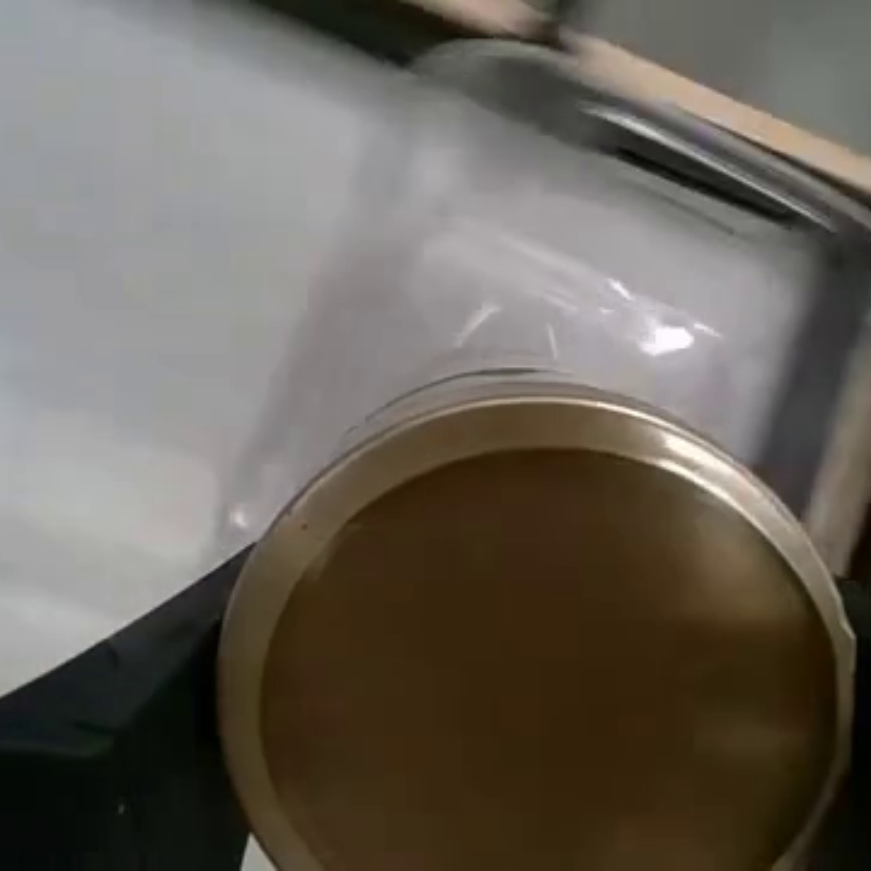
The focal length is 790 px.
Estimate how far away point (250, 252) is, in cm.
29.4
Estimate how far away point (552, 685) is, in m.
0.076
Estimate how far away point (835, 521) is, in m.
0.320
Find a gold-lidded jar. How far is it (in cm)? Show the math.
Pixel: (538, 642)
Opposite edges: (226, 624), (845, 624)
Span in pixels = 845 - 226 = 619 px
Real span: about 5.9 cm
Depth = focal length * real span / span in pixels = 790 * 5.9 / 619 = 7.5 cm
